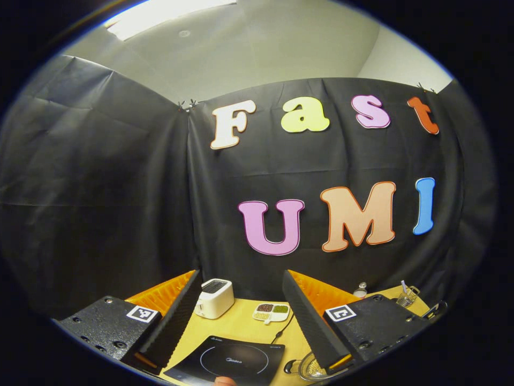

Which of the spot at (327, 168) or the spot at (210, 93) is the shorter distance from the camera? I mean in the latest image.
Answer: The spot at (327, 168)
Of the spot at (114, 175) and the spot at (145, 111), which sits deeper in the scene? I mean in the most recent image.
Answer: The spot at (145, 111)
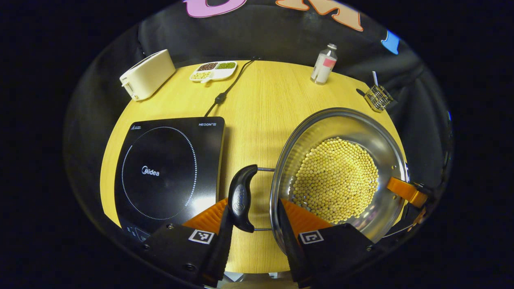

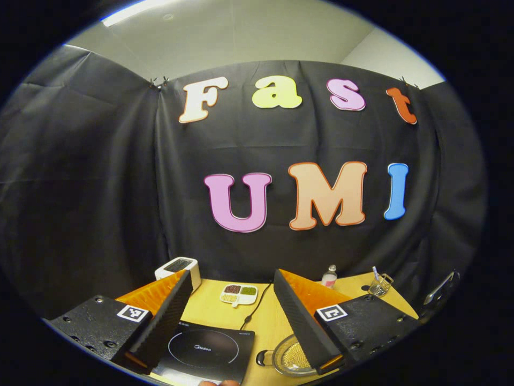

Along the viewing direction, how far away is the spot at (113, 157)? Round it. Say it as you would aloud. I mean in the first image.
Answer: Forty-four centimetres
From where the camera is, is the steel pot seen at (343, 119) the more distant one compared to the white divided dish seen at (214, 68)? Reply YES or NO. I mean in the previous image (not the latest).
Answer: NO
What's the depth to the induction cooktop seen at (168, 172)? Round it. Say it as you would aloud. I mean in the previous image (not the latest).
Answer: Eighteen centimetres
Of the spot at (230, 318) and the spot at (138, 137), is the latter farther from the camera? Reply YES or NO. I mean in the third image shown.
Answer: YES
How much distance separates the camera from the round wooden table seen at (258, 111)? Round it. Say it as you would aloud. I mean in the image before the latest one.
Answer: Thirty centimetres
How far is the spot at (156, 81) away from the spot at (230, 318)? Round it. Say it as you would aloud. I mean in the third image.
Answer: One hundred forty-five centimetres
